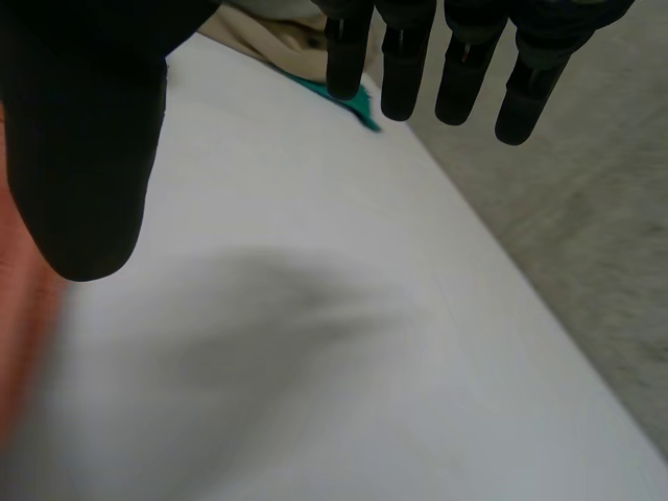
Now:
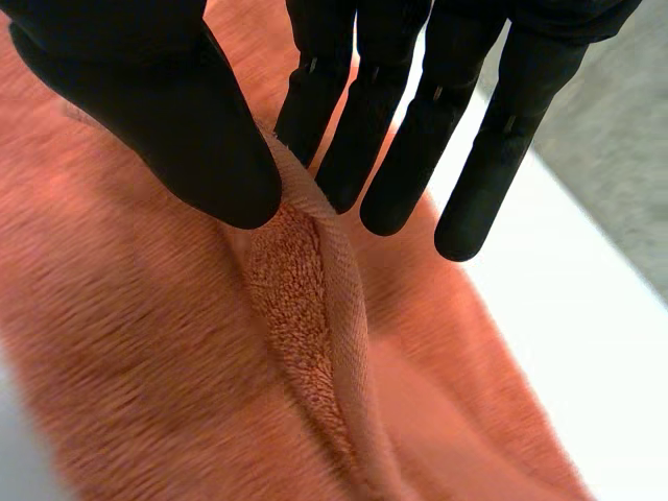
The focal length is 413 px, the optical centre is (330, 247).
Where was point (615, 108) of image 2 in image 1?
[602, 238]
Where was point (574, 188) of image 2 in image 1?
[563, 314]
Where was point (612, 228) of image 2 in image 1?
[603, 362]
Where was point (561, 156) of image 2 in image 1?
[549, 279]
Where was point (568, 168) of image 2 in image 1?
[556, 293]
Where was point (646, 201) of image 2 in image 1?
[638, 339]
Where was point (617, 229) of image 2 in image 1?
[608, 364]
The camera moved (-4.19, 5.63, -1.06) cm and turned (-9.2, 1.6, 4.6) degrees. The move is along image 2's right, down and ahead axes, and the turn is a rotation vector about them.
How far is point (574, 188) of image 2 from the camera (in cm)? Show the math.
In image 1: (563, 314)
Lens distortion: small
Corrected for the turn = (563, 314) rotated by (9.2, -1.6, -4.6) degrees = (548, 229)
Parallax in y = 229 - 188 = 41 px
Pixels from centre = 229 - 247 = -18 px
Depth = (focal length * move down - pixels from centre * move ahead) / parallax = (413 * 5.63 - (-18) * (-1.06)) / 41 = (2325.19 - 19.08) / 41 = 2306.11 / 41 = 56.2 cm
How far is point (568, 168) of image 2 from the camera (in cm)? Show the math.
In image 1: (556, 293)
Lens distortion: small
Corrected for the turn = (556, 293) rotated by (9.2, -1.6, -4.6) degrees = (541, 209)
Parallax in y = 209 - 168 = 41 px
Pixels from centre = 209 - 247 = -38 px
Depth = (focal length * move down - pixels from centre * move ahead) / parallax = (413 * 5.63 - (-38) * (-1.06)) / 41 = (2325.19 - 40.28) / 41 = 2284.91 / 41 = 55.7 cm
